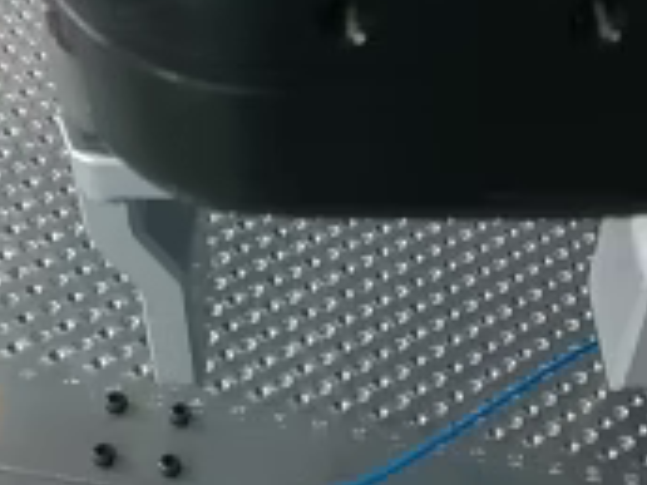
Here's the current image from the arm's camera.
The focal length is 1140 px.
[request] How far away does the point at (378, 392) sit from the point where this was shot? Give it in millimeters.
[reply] From where the picture was taken, the point at (378, 392) is about 572 millimeters away.
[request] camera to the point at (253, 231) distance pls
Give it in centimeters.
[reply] The camera sees the point at (253, 231) at a depth of 64.2 centimeters.
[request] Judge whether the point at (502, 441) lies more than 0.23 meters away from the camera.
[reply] yep
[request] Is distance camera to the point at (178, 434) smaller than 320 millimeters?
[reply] nope
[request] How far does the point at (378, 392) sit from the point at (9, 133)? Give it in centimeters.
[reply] A straight line from the point at (9, 133) to the point at (378, 392) would be 26.4 centimeters long.
